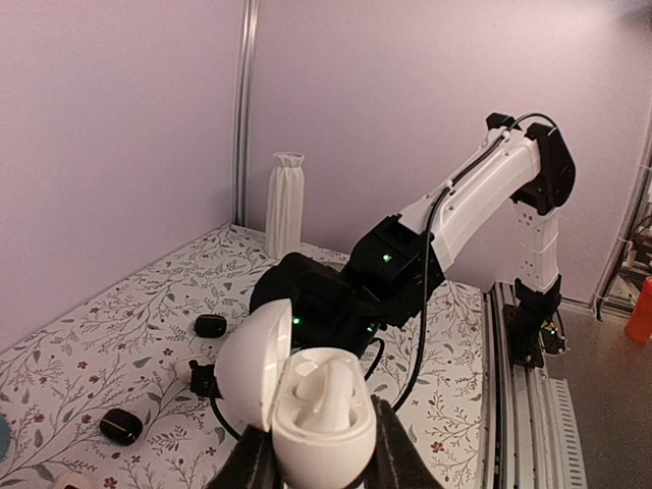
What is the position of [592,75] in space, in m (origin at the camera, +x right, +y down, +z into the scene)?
(0.594, -0.360, 0.544)

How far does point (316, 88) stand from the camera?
2.632 ft

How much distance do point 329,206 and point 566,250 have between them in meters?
0.617

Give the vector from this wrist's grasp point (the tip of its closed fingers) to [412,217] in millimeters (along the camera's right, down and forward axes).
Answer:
(88, -73, 240)

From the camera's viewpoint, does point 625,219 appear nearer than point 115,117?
No

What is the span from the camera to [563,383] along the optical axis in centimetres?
47.0

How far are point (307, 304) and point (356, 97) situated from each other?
0.640 metres

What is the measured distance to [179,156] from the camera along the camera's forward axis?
73.1 centimetres

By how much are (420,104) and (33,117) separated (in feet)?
2.486

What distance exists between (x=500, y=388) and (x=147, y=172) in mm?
774

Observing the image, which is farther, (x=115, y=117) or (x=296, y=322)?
(x=115, y=117)

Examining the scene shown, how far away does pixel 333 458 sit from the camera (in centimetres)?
6.1

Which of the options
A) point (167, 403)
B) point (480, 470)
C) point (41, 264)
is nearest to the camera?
point (480, 470)

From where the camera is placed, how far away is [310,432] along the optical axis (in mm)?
63

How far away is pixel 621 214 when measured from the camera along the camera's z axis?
0.613 m

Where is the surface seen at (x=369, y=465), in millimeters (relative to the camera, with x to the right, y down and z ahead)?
(11, 51, 67)

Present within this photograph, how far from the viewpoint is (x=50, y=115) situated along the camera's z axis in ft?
1.341

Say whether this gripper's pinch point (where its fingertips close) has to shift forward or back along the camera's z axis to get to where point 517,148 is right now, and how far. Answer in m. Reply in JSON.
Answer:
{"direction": "forward", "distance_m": 0.229}

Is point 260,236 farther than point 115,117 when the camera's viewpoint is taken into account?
Yes

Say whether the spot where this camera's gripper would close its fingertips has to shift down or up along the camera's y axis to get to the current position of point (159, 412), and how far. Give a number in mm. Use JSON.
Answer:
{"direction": "down", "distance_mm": 173}

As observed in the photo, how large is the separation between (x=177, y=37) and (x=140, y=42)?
106 mm

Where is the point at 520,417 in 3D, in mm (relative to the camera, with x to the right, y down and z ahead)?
(292, 263, 411)

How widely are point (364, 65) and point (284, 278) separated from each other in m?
0.648

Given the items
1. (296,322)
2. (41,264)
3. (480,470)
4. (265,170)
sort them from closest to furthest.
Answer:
(296,322) → (480,470) → (41,264) → (265,170)

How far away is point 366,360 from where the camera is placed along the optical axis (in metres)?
0.523

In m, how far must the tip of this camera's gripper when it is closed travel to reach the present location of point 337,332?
0.213

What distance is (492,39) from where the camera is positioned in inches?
24.01
